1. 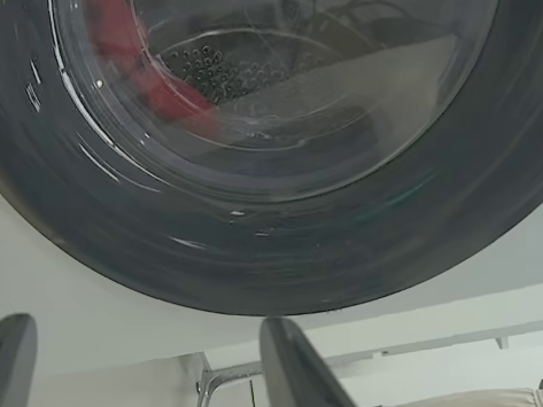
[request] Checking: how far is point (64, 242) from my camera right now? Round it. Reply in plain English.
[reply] The distance from the camera to point (64, 242) is 0.42 m.
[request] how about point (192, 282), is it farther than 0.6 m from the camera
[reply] No
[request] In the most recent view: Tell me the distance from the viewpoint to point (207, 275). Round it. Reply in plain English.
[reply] Measured from the camera, point (207, 275) is 0.45 m away.
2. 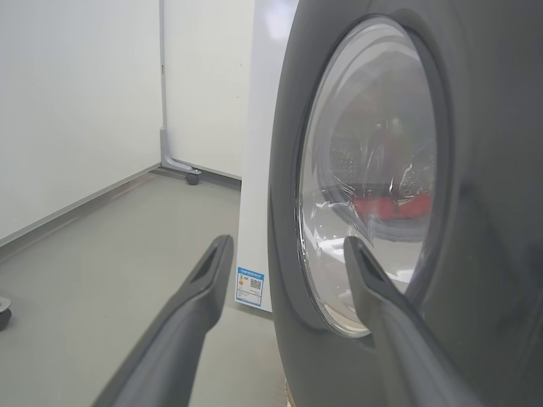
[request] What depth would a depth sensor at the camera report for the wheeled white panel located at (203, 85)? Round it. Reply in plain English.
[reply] Along the camera's viewing axis, the wheeled white panel located at (203, 85) is 1.08 m out.
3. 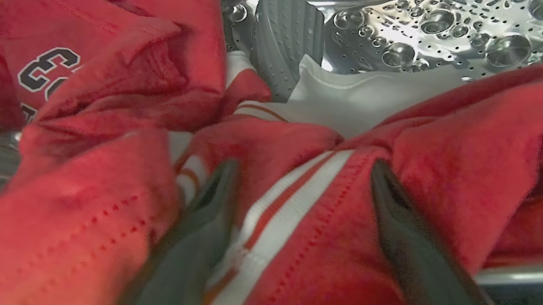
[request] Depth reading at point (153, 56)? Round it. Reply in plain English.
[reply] The estimated depth of point (153, 56) from the camera is 0.15 m.
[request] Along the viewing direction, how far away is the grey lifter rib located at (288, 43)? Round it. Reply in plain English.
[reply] The distance from the camera to the grey lifter rib located at (288, 43) comes out to 0.23 m.
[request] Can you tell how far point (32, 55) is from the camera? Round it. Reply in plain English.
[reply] Measured from the camera, point (32, 55) is 0.15 m away.
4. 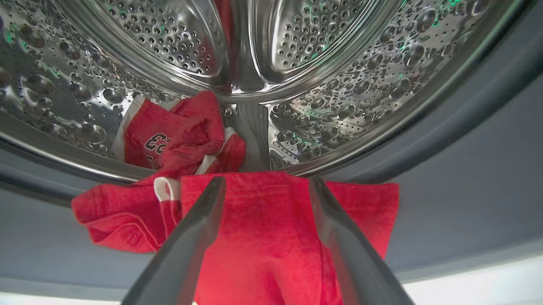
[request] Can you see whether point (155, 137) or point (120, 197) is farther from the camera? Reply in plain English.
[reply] Of point (155, 137) and point (120, 197), the one farther from the camera is point (155, 137).
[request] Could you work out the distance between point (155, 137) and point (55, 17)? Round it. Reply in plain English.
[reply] Taking depth into account, point (155, 137) and point (55, 17) are 0.18 m apart.
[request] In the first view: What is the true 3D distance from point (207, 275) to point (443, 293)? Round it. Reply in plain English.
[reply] Straight-line distance, point (207, 275) to point (443, 293): 0.18 m.
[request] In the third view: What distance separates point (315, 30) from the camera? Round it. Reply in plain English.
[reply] The distance from the camera to point (315, 30) comes out to 0.24 m.
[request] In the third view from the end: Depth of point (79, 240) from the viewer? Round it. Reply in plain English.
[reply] Point (79, 240) is at a depth of 0.82 m.
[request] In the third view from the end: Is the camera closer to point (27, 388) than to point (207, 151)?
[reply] Yes
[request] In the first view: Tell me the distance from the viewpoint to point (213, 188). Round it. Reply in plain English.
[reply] The range from the camera to point (213, 188) is 0.44 m.
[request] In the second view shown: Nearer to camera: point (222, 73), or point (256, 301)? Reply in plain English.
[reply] In the comparison between point (222, 73) and point (256, 301), the closer to the camera is point (256, 301).
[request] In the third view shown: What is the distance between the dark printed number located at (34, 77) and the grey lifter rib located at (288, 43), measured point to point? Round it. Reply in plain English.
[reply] The Euclidean distance from the dark printed number located at (34, 77) to the grey lifter rib located at (288, 43) measures 0.15 m.
